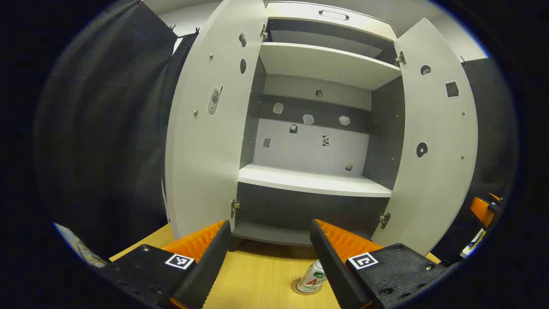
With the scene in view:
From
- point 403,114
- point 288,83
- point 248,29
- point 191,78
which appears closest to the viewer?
point 191,78

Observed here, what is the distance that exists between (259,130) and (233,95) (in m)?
0.38

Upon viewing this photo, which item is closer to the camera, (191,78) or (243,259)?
(191,78)

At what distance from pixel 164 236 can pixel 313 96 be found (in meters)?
0.95

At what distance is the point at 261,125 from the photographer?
673 millimetres

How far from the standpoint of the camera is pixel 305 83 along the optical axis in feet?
2.14

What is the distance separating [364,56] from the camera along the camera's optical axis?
0.36m

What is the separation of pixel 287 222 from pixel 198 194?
16.15 inches

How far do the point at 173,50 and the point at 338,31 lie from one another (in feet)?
3.53

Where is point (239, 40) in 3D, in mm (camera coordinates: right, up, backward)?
(-70, 255, -240)

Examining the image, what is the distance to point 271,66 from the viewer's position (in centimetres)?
56.0

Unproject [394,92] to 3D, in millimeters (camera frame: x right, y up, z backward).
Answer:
(437, 247, -428)

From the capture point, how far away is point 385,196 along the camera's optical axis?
1.275 ft

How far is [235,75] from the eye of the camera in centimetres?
27.6

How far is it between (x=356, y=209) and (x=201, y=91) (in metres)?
0.72

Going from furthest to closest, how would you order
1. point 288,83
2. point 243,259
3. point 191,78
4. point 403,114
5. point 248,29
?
point 288,83, point 243,259, point 403,114, point 248,29, point 191,78

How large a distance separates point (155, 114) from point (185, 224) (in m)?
0.91

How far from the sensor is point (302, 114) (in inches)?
26.15

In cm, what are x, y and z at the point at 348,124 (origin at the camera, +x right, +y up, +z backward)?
(32.9, 15.0, -65.6)

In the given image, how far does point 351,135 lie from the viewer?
0.66 m

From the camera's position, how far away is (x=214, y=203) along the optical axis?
0.917 feet

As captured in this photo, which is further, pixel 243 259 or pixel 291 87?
pixel 291 87

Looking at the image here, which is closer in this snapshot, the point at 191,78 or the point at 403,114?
the point at 191,78
